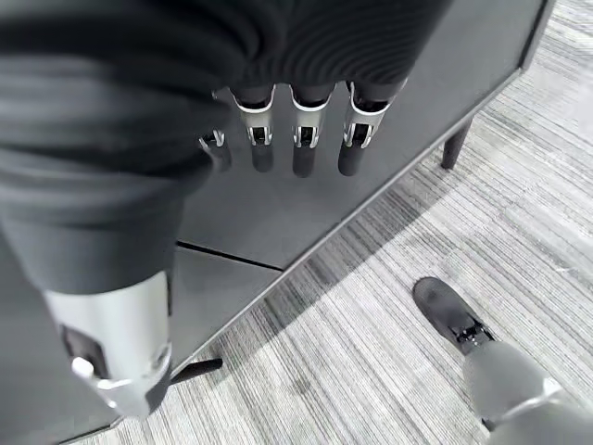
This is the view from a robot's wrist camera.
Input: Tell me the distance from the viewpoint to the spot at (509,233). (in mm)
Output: 484 mm
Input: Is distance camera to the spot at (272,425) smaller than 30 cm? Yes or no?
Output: no
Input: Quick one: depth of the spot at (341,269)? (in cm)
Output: 57.6 cm
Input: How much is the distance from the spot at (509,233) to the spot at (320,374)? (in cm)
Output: 40.6 cm
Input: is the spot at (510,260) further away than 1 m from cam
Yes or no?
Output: no
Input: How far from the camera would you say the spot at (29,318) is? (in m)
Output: 0.189 m
